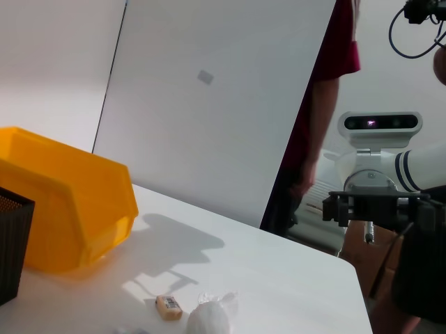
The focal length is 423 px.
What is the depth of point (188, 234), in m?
0.734
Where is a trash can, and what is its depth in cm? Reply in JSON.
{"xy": [12, 250], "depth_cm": 41.0}
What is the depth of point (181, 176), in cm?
91.3
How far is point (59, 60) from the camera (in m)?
0.711
